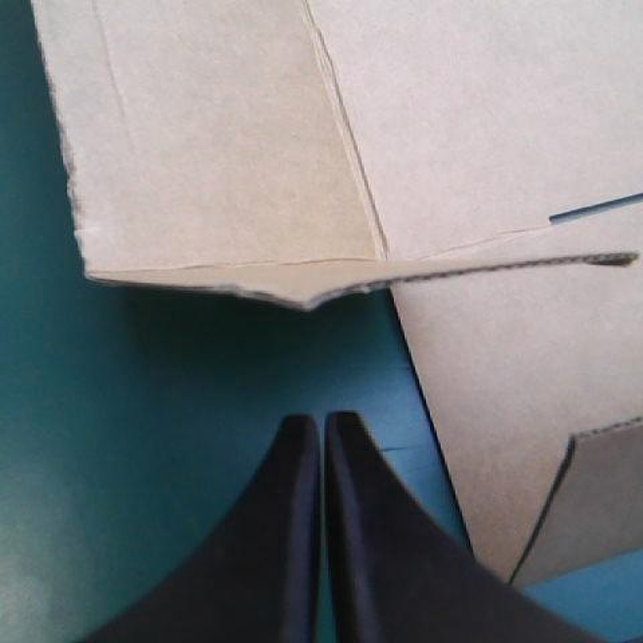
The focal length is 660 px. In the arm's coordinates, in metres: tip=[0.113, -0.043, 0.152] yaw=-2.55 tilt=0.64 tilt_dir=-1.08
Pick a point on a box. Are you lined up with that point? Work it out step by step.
Box: pixel (496, 121)
Spot straight below the gripper: (303, 467)
Gap right in the image ~ 0.071 m
Gap up in the image ~ 0.116 m
Image right, in the arm's axes = (cos(yaw), sin(yaw)) = (cos(-2.55), sin(-2.55)) = (-0.830, -0.558)
Image up, in the arm's axes = (-sin(yaw), cos(yaw)) = (0.558, -0.830)
Move = gap right * image right + gap up * image up = 0.071 * (-0.830, -0.558) + 0.116 * (0.558, -0.830) = (0.006, -0.136) m
New position = tip + move = (0.113, -0.043) + (0.006, -0.136) = (0.119, -0.179) m
Length of the move = sqrt(0.006**2 + (-0.136)**2) = 0.136 m
Lined up (within 0.02 m)? 0.136 >= 0.02, so no
